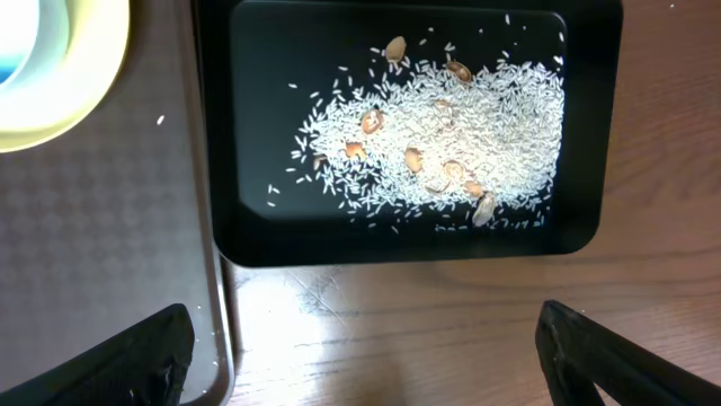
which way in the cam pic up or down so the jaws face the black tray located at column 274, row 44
Up.
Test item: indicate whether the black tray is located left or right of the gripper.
Left.
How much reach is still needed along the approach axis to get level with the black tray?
Around 20.4 cm.
